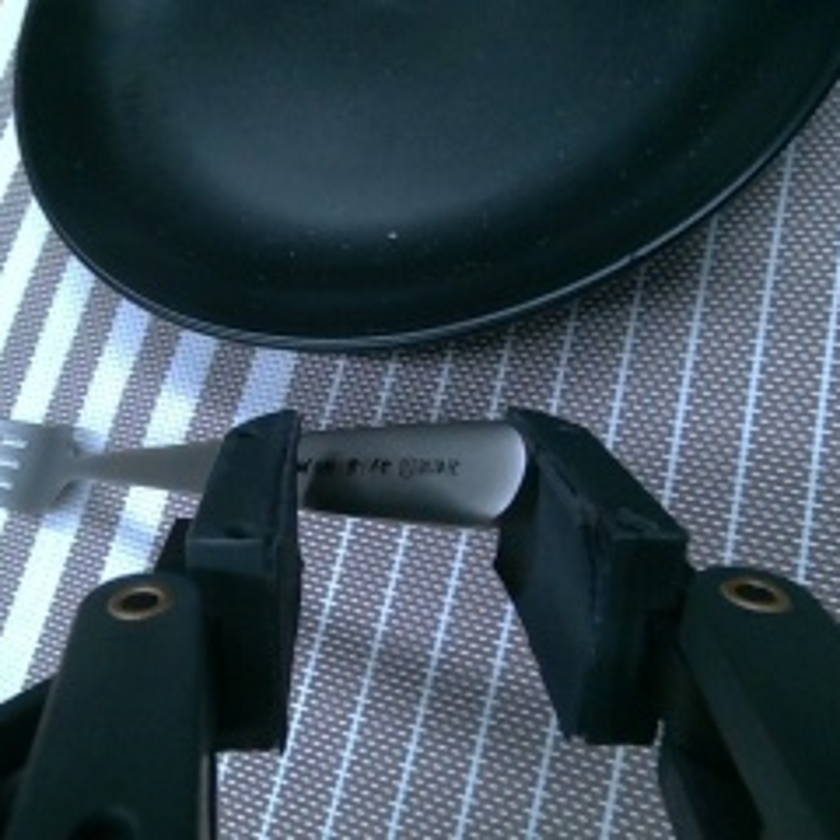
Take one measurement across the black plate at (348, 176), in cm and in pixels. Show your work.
Actual size ≈ 16.8 cm
Edges: (29, 175), (747, 175)
Size in pixels = 747 − 29 = 718 px
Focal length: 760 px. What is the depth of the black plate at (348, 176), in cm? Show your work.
Depth = focal length × actual size ÷ size in pixels = 760 × 16.8 ÷ 718 = 17.8 cm
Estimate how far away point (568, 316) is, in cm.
17.2
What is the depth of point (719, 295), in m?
0.164
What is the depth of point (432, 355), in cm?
17.9
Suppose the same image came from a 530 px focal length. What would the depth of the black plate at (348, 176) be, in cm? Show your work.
Depth = focal length × actual size ÷ size in pixels = 530 × 16.8 ÷ 718 = 12.4 cm
